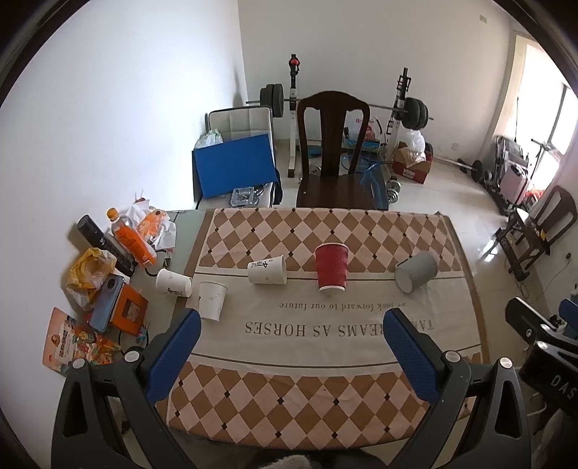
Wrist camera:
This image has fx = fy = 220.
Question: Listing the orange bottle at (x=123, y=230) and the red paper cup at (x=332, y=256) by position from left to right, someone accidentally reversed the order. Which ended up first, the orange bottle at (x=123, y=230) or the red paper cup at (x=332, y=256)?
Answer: the red paper cup

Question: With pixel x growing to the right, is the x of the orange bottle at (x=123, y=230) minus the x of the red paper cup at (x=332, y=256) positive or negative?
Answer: negative

